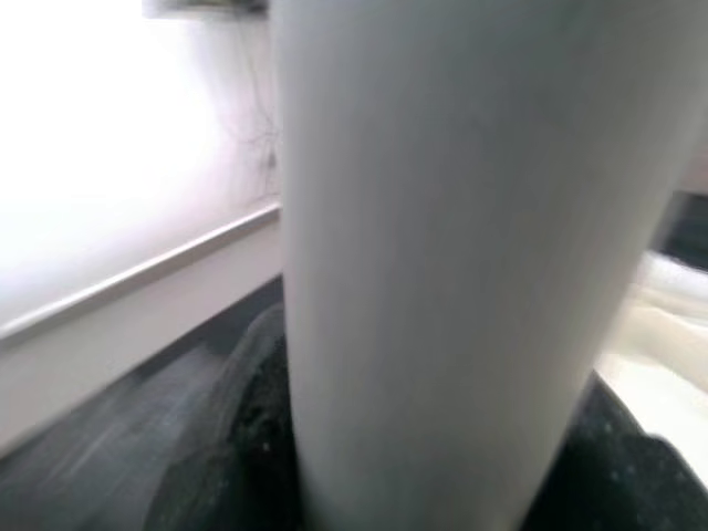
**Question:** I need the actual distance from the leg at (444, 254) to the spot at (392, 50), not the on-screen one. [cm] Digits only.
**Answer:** 2.1

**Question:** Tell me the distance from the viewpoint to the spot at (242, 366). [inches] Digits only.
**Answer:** 2.6

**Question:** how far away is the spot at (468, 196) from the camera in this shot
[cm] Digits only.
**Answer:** 4.5

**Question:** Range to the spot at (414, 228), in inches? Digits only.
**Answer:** 1.9

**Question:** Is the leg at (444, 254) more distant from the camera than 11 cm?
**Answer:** Nope.

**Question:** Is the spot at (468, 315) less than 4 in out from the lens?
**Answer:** Yep.

